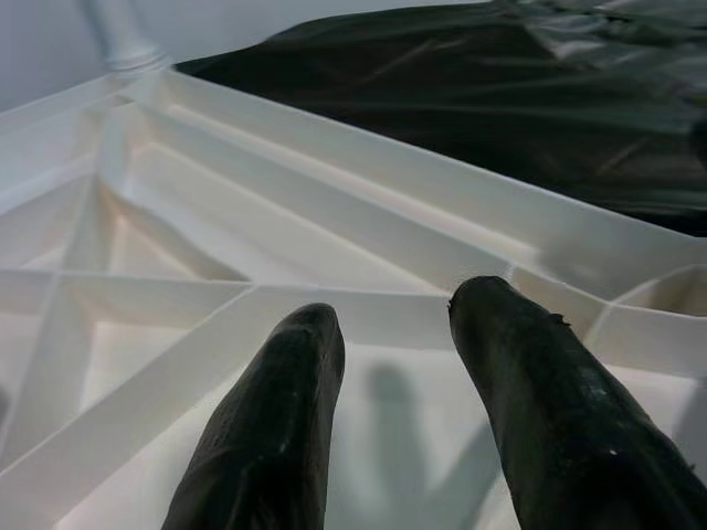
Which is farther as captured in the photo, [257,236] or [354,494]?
[257,236]

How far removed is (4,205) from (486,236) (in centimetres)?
27.2

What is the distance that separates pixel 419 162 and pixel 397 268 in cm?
5.7

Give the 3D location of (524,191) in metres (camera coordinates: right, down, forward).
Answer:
(0.069, -0.030, 0.190)

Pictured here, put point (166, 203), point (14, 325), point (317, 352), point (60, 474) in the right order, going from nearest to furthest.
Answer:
point (317, 352)
point (60, 474)
point (14, 325)
point (166, 203)

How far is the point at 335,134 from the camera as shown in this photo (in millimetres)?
252

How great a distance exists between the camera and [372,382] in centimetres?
16.1

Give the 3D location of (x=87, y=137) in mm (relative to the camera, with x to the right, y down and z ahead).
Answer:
(-182, -84, 298)

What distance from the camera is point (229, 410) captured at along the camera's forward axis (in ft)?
0.21

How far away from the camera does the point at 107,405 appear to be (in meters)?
0.14

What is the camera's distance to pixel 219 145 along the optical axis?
27.5 cm

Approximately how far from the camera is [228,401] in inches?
2.67

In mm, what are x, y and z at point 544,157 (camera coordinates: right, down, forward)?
(103, -60, 254)

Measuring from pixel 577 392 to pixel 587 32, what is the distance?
1.431ft

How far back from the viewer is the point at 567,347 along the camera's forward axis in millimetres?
69

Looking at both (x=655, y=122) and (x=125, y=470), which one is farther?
(x=655, y=122)

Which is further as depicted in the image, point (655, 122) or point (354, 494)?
point (655, 122)

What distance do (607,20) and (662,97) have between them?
0.17 m

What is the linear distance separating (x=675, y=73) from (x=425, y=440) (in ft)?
1.07

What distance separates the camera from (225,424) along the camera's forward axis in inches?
2.45

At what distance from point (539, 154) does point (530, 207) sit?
0.265 feet

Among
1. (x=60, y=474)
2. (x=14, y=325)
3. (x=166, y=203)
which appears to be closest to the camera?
(x=60, y=474)

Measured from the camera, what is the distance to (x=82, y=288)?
185mm
